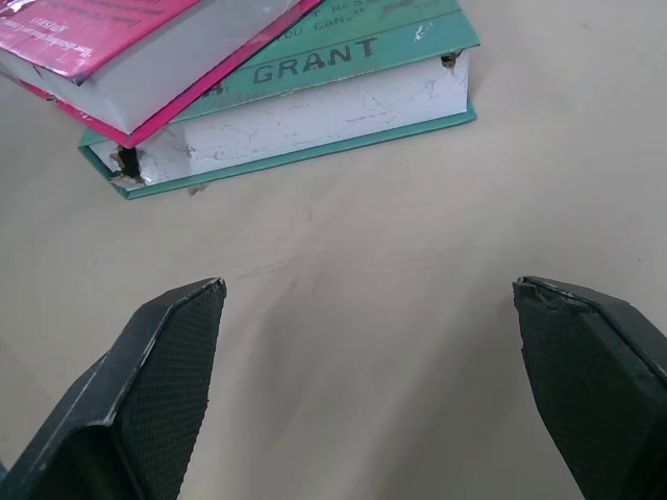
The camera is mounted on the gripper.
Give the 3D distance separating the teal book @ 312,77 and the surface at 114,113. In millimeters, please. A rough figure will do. 72 mm.
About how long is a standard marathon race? About 42 kilometres
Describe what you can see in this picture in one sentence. Two dark gripper fingers are held over a plain pale surface, with a pink book-like object resting on a worn green one at the top.
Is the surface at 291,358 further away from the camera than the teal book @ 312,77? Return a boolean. False
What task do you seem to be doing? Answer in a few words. Possibly picking up or stacking books
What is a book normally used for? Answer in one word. Reading
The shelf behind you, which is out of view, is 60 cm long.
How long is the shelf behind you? 60 cm
